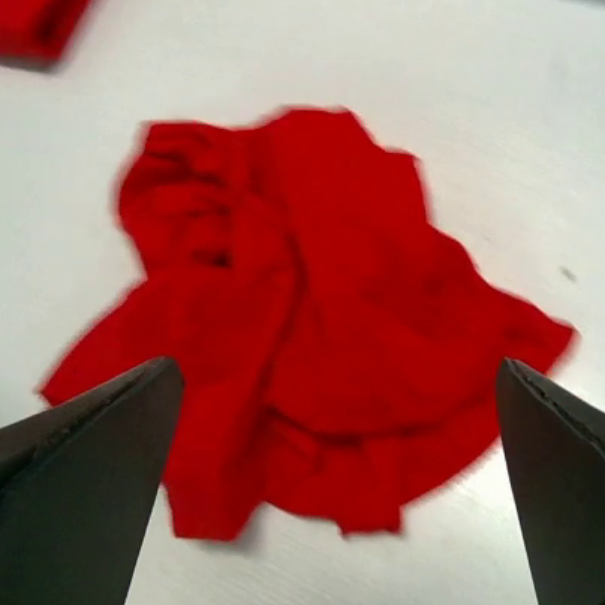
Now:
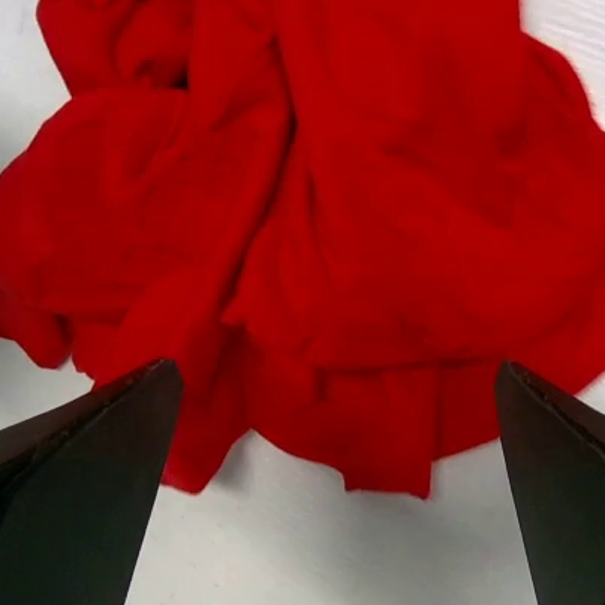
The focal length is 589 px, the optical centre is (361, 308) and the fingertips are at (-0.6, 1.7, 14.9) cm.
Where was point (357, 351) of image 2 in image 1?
[347, 422]
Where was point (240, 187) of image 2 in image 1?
[267, 321]
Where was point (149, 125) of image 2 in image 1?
[202, 287]
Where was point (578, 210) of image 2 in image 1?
[476, 325]
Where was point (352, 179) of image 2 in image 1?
[343, 310]
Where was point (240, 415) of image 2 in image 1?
[260, 487]
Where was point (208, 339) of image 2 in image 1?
[244, 421]
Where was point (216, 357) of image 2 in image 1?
[248, 438]
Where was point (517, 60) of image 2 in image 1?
[430, 241]
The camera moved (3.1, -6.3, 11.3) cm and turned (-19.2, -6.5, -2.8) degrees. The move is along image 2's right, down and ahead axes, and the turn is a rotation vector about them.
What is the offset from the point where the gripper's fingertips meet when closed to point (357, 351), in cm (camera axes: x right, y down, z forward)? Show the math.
Match in image 1: (347, 422)
Lens distortion: small
With the camera's turn undone = (347, 422) rotated by (19.2, 6.5, 2.8) degrees = (414, 223)
Parallax in y = 223 − 351 = -128 px
Pixels from centre = 223 − 308 = -85 px
Depth = (focal length × move down − pixels from centre × move ahead) ÷ parallax = (589 × (-6.3) − (-85) × 11.3) ÷ (-128) = (-3710.7 − (-960.5)) ÷ (-128) = -2750.2 ÷ (-128) = 21.5 cm
Right of the camera = (x − centre x) × depth ÷ focal length = (357 − 361) × 21.5 ÷ 589 = -0.1 cm
Down from the camera = (y − centre y) × depth ÷ focal length = (351 − 308) × 21.5 ÷ 589 = 1.6 cm
From the fingertips = (right, down, depth) − fingertips = (-0.1, 1.6, 21.5) − (-0.6, 1.7, 14.9) = (0.5, -0.1, 6.6) cm
Would the fingertips close on that exact spot? no
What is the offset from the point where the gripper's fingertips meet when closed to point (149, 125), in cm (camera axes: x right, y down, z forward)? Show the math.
Match in image 1: (202, 287)
Lens distortion: small
With the camera's turn undone = (202, 287) rotated by (19.2, 6.5, 2.8) degrees = (270, 75)
Parallax in x = 270 − 149 = 121 px
Pixels from centre = 270 − 361 = -91 px
Depth = (focal length × move right − pixels from centre × move ahead) ÷ parallax = (589 × 3.1 − (-91) × 11.3) ÷ 121 = (1825.9 − (-1028.3)) ÷ 121 = 2854.2 ÷ 121 = 23.6 cm
Right of the camera = (x − centre x) × depth ÷ focal length = (149 − 361) × 23.6 ÷ 589 = -8.5 cm
Down from the camera = (y − centre y) × depth ÷ focal length = (125 − 308) × 23.6 ÷ 589 = -7.3 cm
From the fingertips = (right, down, depth) − fingertips = (-8.5, -7.3, 23.6) − (-0.6, 1.7, 14.9) = (-7.9, -9.0, 8.7) cm
Would the fingertips close on that exact spot? no
